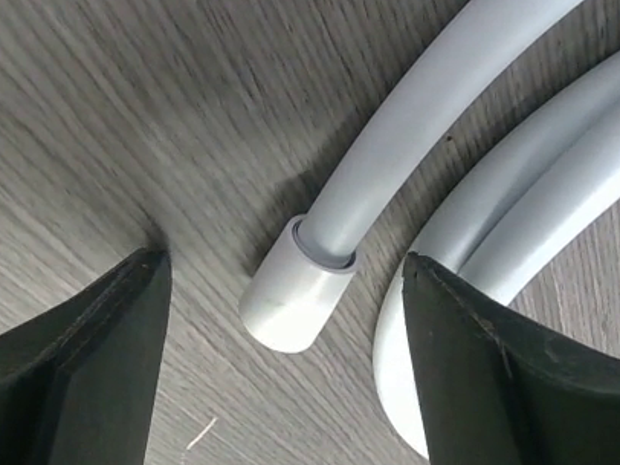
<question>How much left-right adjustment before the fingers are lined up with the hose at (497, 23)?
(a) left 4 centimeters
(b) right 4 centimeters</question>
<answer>b</answer>
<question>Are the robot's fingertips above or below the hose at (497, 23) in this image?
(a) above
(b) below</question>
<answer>b</answer>
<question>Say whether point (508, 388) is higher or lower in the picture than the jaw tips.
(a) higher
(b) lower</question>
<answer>b</answer>
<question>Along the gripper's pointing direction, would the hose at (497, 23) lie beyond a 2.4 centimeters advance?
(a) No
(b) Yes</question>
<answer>a</answer>
